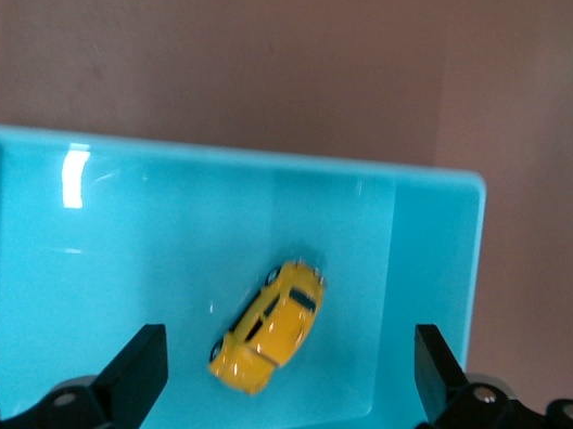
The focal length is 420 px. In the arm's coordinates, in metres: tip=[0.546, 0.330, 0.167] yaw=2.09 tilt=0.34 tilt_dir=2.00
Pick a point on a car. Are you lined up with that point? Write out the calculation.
Car: pixel (268, 326)
Spot straight below the gripper: (232, 231)
Offset right in the image ≈ 0.016 m
Offset up in the image ≈ -0.060 m
Image right, in the arm's axes = (cos(yaw), sin(yaw)) = (cos(2.09), sin(2.09)) = (-0.496, 0.868)
Image up, in the arm's axes = (-sin(yaw), cos(yaw)) = (-0.868, -0.496)
Move = offset right · image right + offset up · image up = 0.016 · (-0.496, 0.868) + (-0.060) · (-0.868, -0.496) = (0.044, 0.044) m
Goal = tip + move = (0.546, 0.330) + (0.044, 0.044) = (0.590, 0.374) m
Length of the move = √(0.044² + 0.044²) = 0.062 m
Lined up (within 0.02 m)? 0.062 ≥ 0.02, so no
